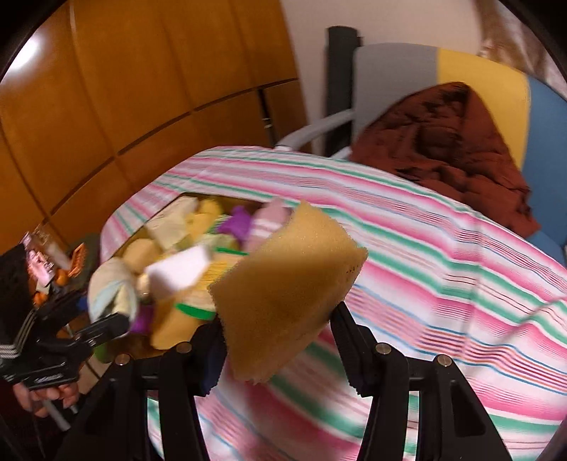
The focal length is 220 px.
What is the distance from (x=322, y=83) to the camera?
3.367 ft

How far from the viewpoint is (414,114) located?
547 mm

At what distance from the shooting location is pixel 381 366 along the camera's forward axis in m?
0.067

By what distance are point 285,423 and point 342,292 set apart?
0.463 ft

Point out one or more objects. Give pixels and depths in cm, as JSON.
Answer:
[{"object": "container", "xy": [138, 232], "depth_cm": 33.9}, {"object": "yellow sponge", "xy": [287, 284], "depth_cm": 9.2}]

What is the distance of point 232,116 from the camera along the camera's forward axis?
2.994 ft

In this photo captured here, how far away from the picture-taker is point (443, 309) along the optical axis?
18.4cm

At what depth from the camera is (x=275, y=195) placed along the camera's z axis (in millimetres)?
391

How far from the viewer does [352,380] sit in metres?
0.072

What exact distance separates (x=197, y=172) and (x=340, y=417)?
656mm

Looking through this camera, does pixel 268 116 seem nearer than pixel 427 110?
No

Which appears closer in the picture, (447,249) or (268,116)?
(447,249)

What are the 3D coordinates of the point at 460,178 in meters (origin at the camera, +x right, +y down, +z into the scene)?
(0.507, -0.199, 0.443)

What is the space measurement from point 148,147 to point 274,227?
2.560 ft

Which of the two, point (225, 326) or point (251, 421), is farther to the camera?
point (251, 421)

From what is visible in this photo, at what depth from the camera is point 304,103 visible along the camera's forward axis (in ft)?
3.931

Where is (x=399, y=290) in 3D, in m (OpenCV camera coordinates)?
(0.128, 0.046, 0.211)

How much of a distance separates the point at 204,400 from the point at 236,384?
3.9 cm
